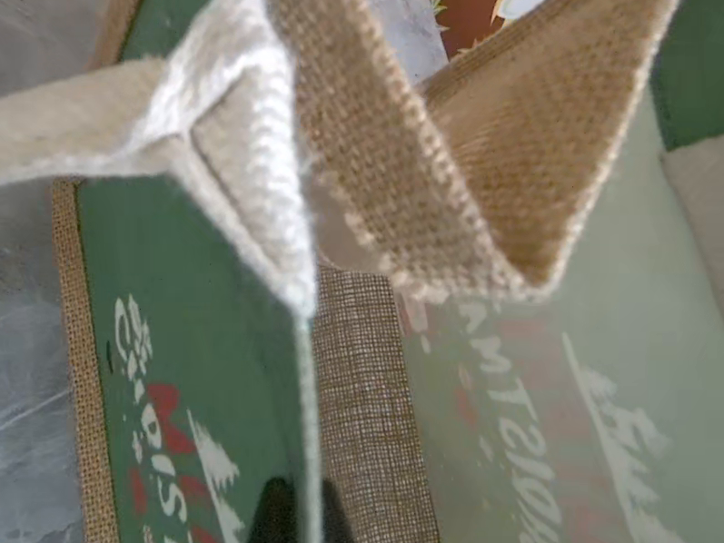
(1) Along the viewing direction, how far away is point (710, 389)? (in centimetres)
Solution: approximately 16.5 cm
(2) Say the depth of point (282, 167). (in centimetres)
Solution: approximately 7.0 cm
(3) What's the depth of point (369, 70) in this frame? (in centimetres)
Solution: approximately 7.6 cm
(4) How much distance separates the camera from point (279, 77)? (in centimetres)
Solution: approximately 7.0 cm
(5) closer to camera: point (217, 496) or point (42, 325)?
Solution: point (217, 496)
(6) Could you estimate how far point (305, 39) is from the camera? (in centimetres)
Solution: approximately 7.9 cm
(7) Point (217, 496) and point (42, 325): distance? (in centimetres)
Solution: approximately 18.0 cm
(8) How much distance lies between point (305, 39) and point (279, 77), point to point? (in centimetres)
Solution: approximately 1.2 cm
